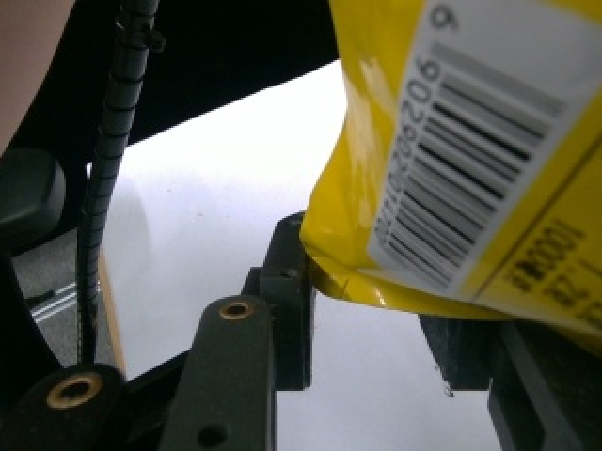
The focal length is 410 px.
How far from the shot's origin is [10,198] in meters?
0.244

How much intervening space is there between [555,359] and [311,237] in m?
0.051

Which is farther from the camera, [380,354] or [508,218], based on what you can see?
[380,354]

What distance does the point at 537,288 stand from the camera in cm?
5.5

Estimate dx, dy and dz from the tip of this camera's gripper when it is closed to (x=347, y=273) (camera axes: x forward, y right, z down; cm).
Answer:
(-2.6, -0.8, 0.4)

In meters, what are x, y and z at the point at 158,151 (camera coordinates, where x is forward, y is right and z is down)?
(0.366, -0.122, -0.065)

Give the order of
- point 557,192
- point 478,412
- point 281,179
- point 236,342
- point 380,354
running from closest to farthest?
1. point 557,192
2. point 236,342
3. point 478,412
4. point 380,354
5. point 281,179

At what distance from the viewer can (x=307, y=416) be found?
191 millimetres

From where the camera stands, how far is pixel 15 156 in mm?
270

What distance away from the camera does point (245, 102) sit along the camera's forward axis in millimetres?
389

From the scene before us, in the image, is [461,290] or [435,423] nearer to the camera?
[461,290]

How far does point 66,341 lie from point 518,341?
4.100ft

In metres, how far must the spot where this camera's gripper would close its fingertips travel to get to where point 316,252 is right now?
0.025

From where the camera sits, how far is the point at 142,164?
358mm

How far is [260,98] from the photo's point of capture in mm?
389

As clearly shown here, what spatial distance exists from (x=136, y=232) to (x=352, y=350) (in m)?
0.183

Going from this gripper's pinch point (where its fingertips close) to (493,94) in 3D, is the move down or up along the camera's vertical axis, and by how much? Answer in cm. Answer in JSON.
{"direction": "up", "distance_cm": 2.0}

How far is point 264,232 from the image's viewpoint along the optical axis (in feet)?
0.901

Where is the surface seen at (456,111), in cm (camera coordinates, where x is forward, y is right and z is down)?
(4.7, 1.8, -1.3)

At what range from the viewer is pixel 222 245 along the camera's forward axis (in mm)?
275

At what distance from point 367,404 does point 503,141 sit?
0.559ft

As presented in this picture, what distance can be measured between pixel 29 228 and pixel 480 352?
0.824 ft

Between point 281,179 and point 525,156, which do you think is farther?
point 281,179

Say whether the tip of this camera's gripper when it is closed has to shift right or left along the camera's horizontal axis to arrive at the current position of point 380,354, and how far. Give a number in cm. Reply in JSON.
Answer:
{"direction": "right", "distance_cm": 2.3}

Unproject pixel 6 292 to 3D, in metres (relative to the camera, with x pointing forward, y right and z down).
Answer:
(0.298, -0.203, 0.046)

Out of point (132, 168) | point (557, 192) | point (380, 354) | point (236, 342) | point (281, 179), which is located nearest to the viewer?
point (557, 192)
